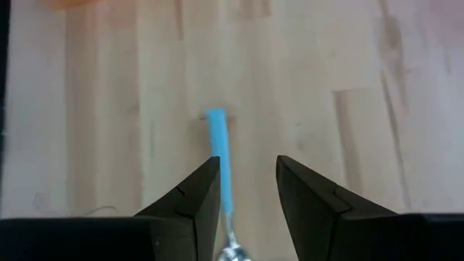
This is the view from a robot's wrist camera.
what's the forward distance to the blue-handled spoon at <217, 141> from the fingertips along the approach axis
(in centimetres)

about 11 centimetres

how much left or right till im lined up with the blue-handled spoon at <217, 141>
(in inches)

1 inch to the left

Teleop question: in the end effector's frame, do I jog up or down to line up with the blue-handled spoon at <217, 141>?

down

